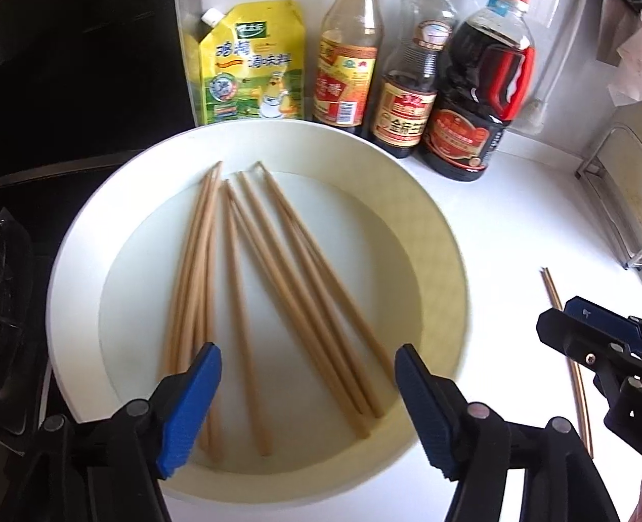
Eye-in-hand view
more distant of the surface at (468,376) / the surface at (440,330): surface at (468,376)
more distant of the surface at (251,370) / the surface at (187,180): surface at (187,180)
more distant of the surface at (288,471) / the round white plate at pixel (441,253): round white plate at pixel (441,253)
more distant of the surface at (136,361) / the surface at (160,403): surface at (136,361)
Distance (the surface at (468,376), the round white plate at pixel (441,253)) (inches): 4
